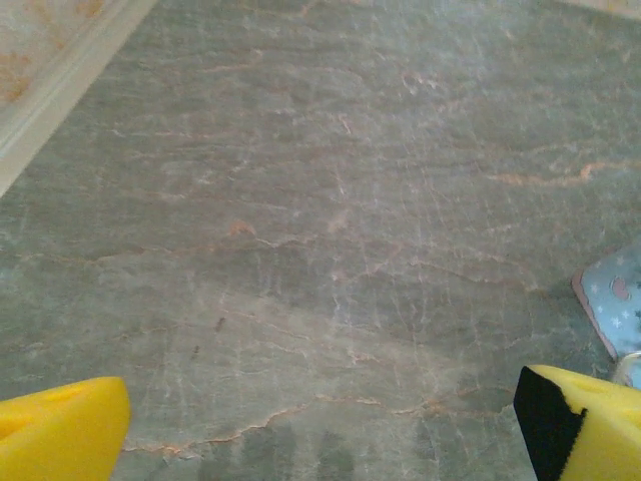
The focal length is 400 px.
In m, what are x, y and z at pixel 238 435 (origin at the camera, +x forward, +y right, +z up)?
(0.233, -0.046, -0.115)

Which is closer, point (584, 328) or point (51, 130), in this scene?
point (584, 328)

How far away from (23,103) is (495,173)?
43.1 centimetres

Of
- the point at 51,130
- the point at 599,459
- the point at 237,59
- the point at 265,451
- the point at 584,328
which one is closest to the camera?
the point at 599,459

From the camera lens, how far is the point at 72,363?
0.241 metres

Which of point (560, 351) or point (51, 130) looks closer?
point (560, 351)

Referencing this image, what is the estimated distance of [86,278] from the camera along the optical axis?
0.873 ft

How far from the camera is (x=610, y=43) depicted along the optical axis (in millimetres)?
455

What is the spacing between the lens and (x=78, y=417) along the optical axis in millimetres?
76

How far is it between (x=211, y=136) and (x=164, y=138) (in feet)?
0.126

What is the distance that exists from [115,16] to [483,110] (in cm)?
38.8

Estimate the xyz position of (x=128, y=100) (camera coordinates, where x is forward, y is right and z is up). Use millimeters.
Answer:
(341, -163, 123)

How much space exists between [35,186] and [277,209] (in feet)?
0.600

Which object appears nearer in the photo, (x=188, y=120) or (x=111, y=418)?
(x=111, y=418)

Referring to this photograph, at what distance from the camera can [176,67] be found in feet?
1.197

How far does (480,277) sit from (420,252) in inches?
1.92

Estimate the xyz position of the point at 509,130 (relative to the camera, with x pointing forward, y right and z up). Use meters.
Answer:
(0.373, 0.185, 0.105)

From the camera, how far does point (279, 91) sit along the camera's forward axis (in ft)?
1.196

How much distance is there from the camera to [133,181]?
0.999ft

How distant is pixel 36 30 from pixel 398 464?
495mm

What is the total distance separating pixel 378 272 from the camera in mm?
291

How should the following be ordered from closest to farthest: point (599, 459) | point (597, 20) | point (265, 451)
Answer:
point (599, 459) → point (265, 451) → point (597, 20)

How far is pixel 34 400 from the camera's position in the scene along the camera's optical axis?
2.99 inches
